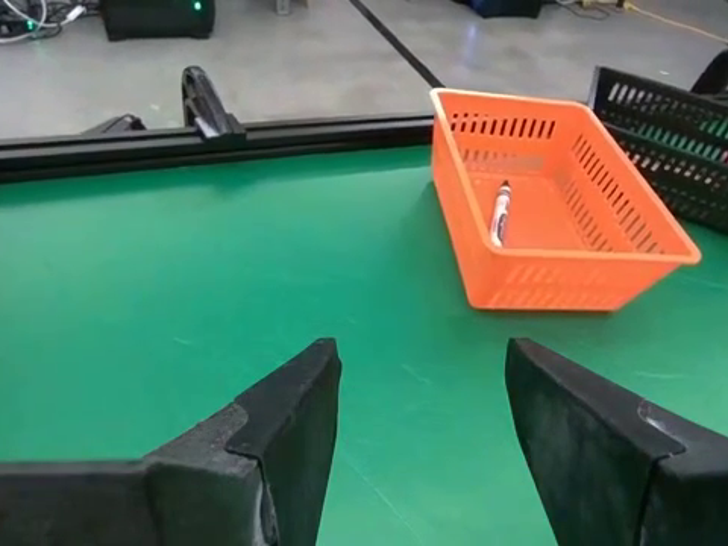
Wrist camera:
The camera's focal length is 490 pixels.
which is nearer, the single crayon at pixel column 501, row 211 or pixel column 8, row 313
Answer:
Pixel column 8, row 313
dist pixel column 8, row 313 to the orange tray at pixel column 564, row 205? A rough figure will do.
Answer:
33 centimeters
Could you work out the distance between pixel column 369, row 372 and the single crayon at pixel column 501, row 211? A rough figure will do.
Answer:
15 centimeters
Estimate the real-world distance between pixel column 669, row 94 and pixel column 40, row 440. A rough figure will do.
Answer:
46 centimeters
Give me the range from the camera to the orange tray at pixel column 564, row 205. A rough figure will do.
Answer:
33 centimeters
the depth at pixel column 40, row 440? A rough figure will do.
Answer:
19 centimeters
